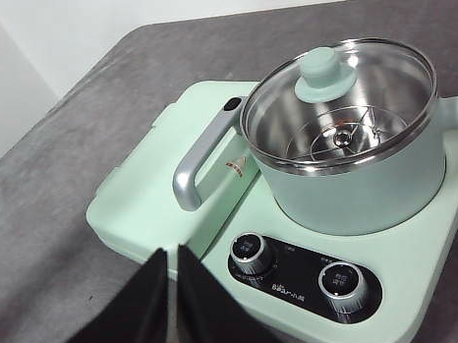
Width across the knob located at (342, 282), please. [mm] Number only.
31
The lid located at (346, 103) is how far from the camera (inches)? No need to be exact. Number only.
14
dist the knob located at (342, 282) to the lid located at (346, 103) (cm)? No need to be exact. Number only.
14
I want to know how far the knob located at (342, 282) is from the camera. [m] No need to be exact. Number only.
0.34
